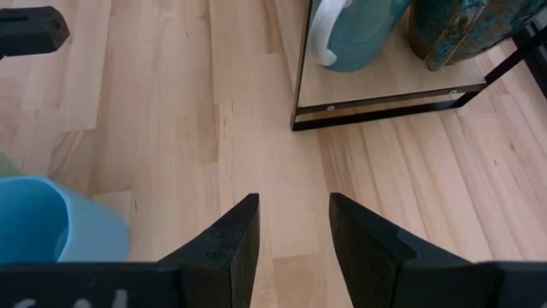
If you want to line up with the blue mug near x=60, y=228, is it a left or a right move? Looks like left.
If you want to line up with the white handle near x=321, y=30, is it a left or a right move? Looks like right.
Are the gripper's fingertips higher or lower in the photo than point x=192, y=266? In the photo, the gripper's fingertips appear higher than point x=192, y=266.
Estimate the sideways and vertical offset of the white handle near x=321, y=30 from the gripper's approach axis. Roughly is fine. It's 3 cm right and 7 cm up in the gripper's frame.
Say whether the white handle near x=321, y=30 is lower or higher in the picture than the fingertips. In the picture, the white handle near x=321, y=30 appears higher than the fingertips.
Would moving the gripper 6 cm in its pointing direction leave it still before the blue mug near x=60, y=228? yes
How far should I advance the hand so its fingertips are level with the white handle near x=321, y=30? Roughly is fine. It's 12 cm.
